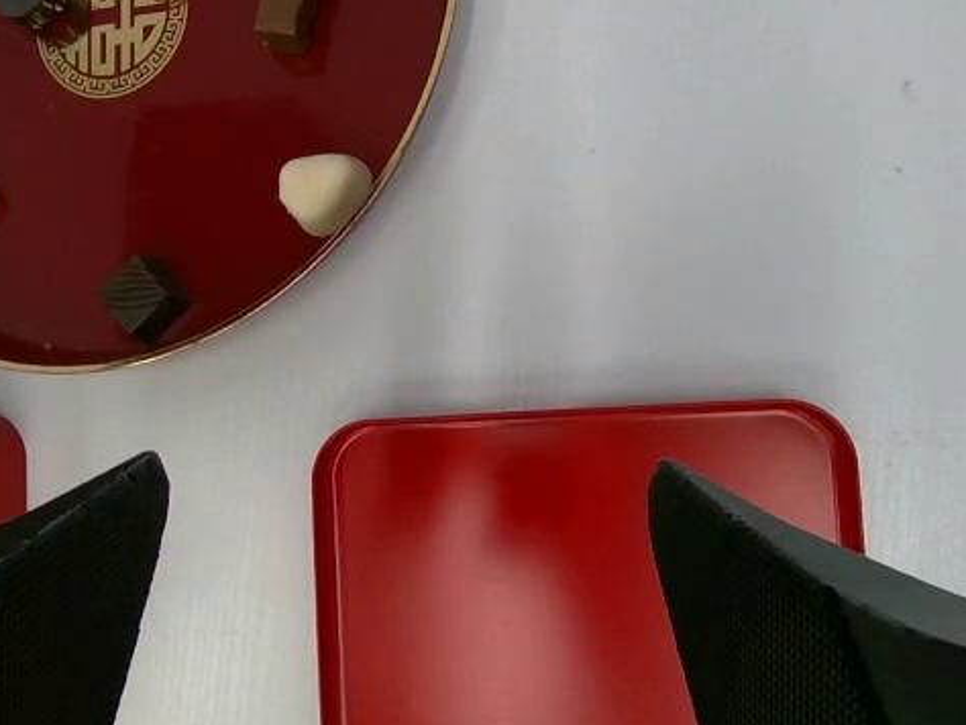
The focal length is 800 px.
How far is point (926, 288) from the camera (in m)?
0.263
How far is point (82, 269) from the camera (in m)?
0.324
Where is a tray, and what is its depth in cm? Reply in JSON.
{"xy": [508, 719], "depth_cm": 28.2}
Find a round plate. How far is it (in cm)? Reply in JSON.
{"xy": [141, 141], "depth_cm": 32.1}
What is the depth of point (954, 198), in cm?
26.2
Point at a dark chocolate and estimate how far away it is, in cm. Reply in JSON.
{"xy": [145, 298], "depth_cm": 30.2}
